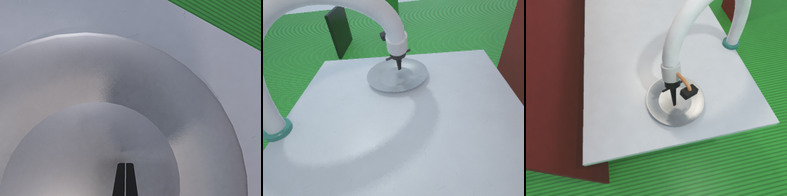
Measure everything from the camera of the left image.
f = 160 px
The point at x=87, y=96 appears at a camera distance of 14.1 centimetres.
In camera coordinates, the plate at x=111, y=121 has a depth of 14.4 centimetres.
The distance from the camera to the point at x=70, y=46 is 12.9 centimetres.
